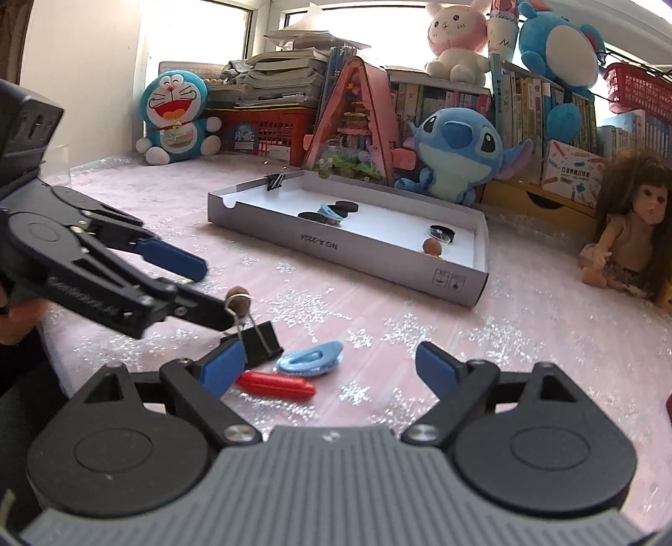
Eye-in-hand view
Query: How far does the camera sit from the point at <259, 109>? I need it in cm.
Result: The depth is 64.9 cm.
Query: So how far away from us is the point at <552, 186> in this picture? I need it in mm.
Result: Looks like 454 mm.
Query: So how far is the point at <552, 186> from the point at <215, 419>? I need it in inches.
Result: They're about 23.8 in apart.
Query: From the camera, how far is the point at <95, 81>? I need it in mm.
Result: Its depth is about 459 mm.
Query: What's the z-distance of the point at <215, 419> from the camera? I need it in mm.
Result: Looks like 60 mm.
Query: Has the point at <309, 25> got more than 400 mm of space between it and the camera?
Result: yes
